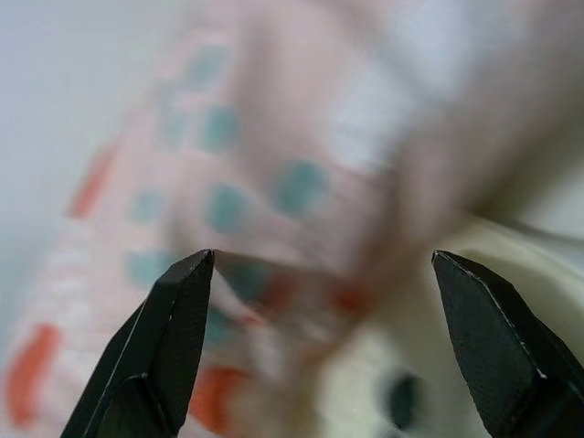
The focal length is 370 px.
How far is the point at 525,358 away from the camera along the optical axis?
71 mm

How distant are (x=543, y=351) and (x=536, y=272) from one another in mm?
43

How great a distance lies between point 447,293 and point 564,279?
0.032 metres

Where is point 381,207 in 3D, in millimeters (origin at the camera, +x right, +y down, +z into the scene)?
(26, -4, 109)

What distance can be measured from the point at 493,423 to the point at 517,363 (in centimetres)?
1.8

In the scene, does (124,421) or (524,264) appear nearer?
(124,421)

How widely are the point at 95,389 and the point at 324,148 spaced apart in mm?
77

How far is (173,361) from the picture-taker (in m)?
0.078

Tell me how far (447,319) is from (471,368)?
1.8 centimetres

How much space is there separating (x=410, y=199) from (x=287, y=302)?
4.8 centimetres

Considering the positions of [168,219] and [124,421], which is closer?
[124,421]

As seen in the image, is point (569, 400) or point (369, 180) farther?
point (369, 180)

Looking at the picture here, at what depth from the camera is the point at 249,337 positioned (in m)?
0.119

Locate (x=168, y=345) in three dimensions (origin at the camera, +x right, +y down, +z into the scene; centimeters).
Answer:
(-2.5, 2.6, 7.7)

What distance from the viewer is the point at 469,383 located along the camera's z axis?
0.094 m

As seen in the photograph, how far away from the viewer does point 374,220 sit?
4.32 inches

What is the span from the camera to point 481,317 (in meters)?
0.087

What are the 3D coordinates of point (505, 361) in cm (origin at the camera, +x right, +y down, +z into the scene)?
(4.5, 3.0, 7.7)

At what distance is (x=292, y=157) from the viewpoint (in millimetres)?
105

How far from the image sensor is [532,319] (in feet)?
0.248

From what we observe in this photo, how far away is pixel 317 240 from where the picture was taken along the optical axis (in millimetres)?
110
